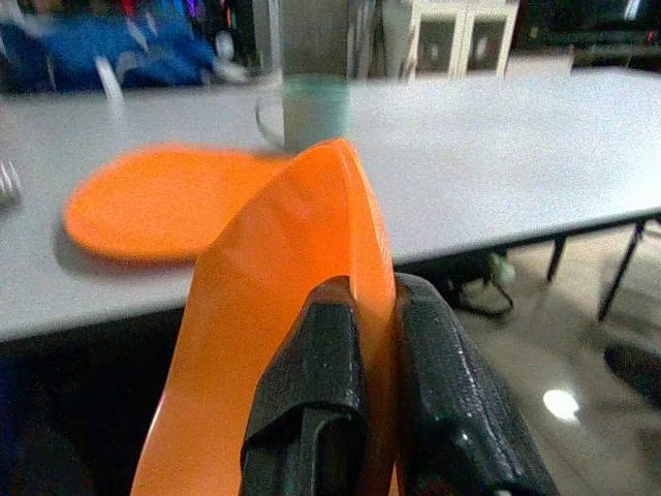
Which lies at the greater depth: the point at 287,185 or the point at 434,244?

Of the point at 287,185 and the point at 434,244, the camera is farther from the point at 434,244.

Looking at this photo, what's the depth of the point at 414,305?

Measured from the camera, the point at 414,305 is 7.2 centimetres away.

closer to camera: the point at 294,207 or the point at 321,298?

Checking the point at 294,207 against the point at 321,298, the one with less depth is the point at 321,298.

